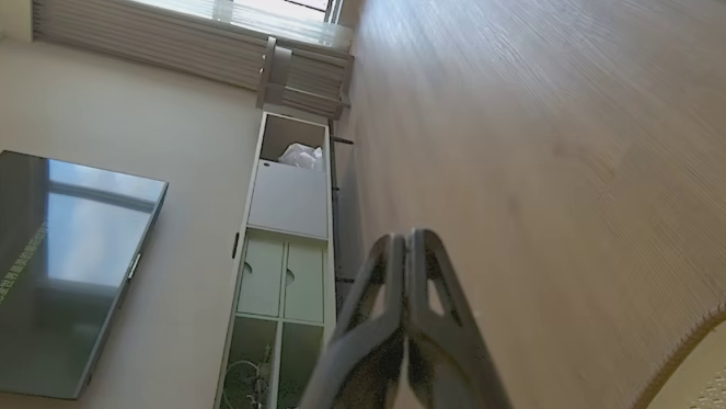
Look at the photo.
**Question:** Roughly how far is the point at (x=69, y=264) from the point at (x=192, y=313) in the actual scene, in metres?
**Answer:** 0.451 m

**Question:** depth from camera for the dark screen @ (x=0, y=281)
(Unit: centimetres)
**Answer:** 186.3 cm

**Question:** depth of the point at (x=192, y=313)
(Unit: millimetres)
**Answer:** 2066 mm

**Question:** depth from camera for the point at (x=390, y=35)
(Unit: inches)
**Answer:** 95.5 in

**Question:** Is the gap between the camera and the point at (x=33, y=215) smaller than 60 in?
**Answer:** no

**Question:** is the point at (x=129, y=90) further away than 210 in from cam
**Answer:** no

